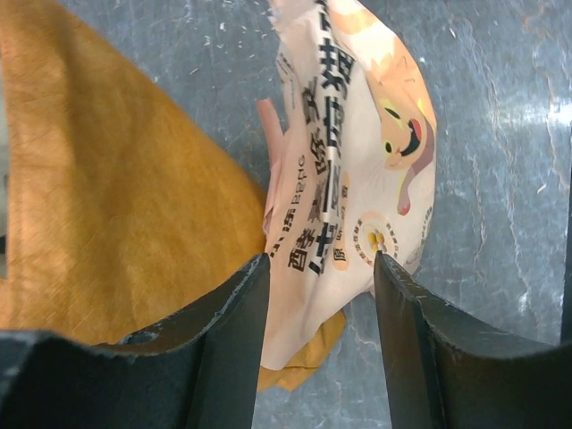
Which is at less depth: the spot at (64, 41) or the spot at (479, 290)? the spot at (64, 41)
distance the spot at (479, 290) and the spot at (105, 224)
Measure in cm. 28.9 centimeters
If you stretched a string from the spot at (547, 96) straight to the spot at (541, 162), how long would it be in cm? 5.5 centimeters
Looking at this photo, what's the depth of the spot at (484, 107) in cm? 31.7 centimeters
I'm checking: the spot at (541, 162) further than 10 centimeters from the camera? yes
